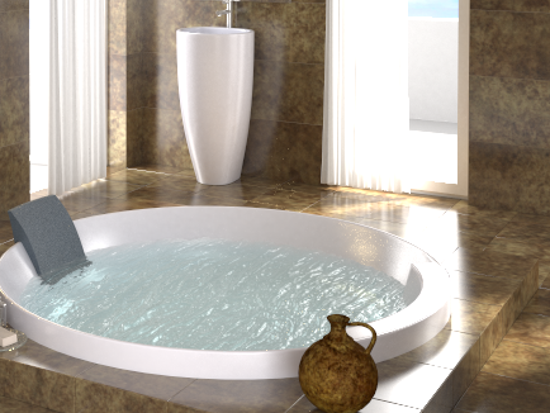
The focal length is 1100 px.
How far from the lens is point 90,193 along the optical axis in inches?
248

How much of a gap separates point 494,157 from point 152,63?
2.16m

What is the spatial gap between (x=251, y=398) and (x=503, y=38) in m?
3.16

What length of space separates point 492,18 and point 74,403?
134 inches

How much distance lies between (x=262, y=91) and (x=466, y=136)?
1206 mm

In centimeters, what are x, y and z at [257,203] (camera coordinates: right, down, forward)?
(-10, -2, 621)

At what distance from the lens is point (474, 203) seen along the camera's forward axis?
20.6 ft

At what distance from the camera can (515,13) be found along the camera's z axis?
19.5 ft

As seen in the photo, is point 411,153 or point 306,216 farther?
point 411,153

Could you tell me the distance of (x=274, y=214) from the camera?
5258mm

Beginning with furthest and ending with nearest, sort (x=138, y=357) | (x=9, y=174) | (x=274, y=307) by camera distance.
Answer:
(x=9, y=174) → (x=274, y=307) → (x=138, y=357)

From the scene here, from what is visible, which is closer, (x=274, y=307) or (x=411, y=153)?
(x=274, y=307)

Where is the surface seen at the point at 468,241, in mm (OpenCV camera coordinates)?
(924, 144, 5638)

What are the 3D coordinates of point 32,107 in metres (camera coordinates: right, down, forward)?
(-1.56, -0.62, 7.01)

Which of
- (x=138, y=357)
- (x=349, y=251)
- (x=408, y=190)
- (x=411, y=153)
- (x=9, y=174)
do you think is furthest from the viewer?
(x=411, y=153)

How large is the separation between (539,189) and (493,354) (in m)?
2.05

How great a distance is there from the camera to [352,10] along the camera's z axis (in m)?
6.26

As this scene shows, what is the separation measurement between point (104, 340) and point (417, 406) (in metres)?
0.98

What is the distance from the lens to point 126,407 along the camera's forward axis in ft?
11.6

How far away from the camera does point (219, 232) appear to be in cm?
525

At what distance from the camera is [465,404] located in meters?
3.85

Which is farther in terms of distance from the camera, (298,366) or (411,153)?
(411,153)

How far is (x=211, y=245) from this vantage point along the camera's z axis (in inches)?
202
